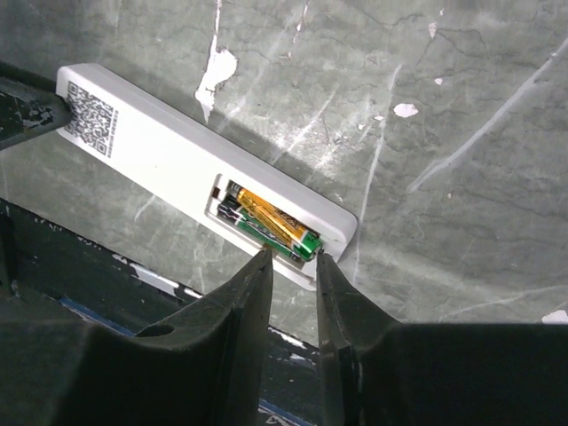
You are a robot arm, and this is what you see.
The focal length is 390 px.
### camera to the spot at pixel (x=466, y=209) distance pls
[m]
0.149 m.

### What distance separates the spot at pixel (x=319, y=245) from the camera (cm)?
16.2 cm.

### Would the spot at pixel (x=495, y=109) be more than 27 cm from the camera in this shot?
Nope.

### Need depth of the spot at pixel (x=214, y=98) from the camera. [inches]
6.8 in.

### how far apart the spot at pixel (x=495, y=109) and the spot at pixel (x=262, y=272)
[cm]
9.9 cm.

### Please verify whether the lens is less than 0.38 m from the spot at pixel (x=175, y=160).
Yep.

